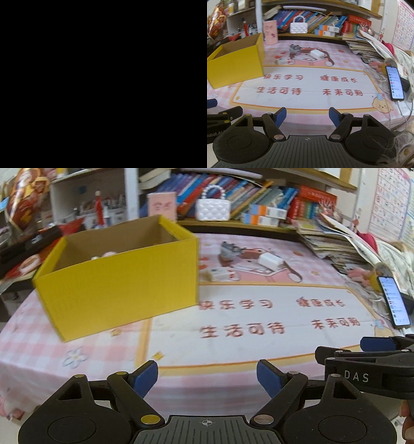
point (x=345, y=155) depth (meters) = 0.039
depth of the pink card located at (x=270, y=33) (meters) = 0.497
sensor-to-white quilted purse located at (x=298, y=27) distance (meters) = 0.589
